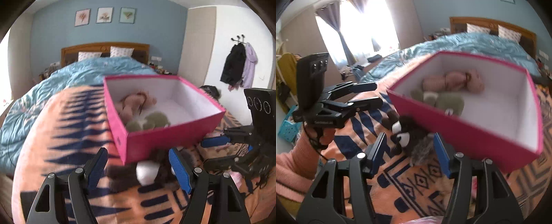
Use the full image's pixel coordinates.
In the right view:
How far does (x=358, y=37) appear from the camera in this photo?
168.3 cm

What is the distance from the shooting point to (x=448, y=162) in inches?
2.68

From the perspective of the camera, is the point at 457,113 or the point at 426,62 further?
the point at 426,62

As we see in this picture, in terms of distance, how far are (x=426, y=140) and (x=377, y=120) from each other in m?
0.18

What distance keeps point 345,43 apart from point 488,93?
2.39 m

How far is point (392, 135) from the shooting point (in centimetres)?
24.7

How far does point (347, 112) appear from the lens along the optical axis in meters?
0.12

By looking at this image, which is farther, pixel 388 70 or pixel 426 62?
pixel 388 70

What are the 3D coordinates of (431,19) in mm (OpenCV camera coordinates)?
(504, -2069, 1802)

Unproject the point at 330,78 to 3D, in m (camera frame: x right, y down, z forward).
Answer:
(-1.450, -0.544, 1.484)

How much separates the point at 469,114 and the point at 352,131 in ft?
1.09

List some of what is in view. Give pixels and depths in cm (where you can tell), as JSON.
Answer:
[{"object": "pink teddy bear", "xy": [453, 81], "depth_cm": 26.4}, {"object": "blue basket", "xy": [288, 127]}, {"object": "pink box", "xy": [474, 137], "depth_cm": 12.0}, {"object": "green plush toy", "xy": [443, 102], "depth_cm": 20.3}]

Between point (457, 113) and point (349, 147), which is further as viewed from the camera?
point (349, 147)

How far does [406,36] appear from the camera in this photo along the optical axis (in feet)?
6.91

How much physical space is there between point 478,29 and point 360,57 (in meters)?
2.38

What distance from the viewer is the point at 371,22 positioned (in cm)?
162.8

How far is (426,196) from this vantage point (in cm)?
13.7

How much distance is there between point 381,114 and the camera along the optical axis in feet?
1.03
